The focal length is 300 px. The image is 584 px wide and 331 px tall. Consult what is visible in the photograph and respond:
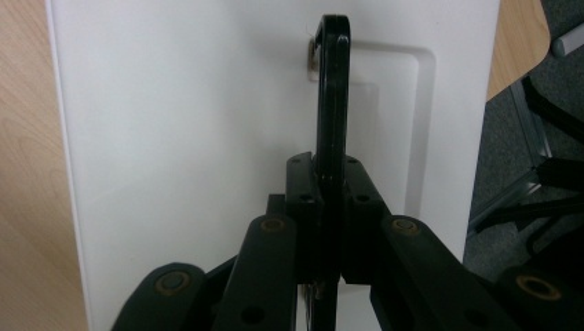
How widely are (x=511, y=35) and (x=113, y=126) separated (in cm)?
38.1

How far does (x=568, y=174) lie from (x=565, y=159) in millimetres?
68

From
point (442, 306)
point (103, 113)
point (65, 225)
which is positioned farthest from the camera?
point (65, 225)

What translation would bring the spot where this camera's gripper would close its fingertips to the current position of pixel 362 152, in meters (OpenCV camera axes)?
(0.039, -0.015, 0.089)

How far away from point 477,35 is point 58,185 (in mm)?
316

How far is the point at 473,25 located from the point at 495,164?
1110 mm

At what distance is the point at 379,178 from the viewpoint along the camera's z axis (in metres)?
0.208

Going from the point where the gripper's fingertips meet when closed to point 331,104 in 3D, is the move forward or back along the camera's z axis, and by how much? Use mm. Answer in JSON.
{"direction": "back", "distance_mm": 33}

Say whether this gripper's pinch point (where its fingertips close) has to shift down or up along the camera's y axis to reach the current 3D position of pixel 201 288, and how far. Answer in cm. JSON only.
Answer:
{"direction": "down", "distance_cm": 1.8}

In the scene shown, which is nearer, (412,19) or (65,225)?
(412,19)

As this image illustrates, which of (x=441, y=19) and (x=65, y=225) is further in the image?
(x=65, y=225)

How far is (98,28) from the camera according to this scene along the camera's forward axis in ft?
0.484

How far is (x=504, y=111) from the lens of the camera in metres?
1.066

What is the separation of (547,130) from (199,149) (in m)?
1.383

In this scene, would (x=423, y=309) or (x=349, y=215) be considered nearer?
(x=423, y=309)

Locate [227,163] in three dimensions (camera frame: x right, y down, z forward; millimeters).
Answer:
(-38, -1, 181)

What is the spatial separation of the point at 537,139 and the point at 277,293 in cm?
141.3

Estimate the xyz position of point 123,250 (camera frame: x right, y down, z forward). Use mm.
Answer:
(-101, 51, 179)

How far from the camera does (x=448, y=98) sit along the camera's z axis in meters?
0.199

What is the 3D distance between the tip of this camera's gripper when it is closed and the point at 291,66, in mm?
92

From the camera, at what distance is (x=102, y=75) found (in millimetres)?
156

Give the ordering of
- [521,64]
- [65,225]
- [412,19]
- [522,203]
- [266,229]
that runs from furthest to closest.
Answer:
[522,203]
[521,64]
[65,225]
[412,19]
[266,229]

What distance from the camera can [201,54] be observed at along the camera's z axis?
16.6 cm

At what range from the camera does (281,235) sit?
0.231 ft

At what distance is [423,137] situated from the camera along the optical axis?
0.203 meters

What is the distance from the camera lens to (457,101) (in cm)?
20.1

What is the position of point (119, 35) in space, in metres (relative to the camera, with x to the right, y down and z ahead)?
(-0.088, -0.066, 0.152)
